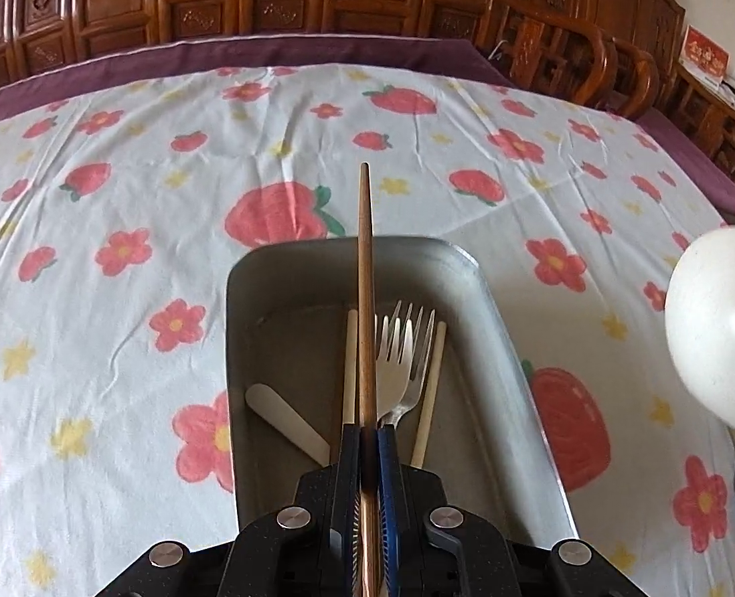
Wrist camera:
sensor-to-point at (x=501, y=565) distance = 6.0cm
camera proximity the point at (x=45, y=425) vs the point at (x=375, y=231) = the point at (x=45, y=425)
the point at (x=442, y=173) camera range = 34.6cm
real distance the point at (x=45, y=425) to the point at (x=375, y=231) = 24.5cm
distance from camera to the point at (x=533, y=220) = 32.6cm
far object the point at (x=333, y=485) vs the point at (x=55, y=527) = the point at (x=55, y=527)
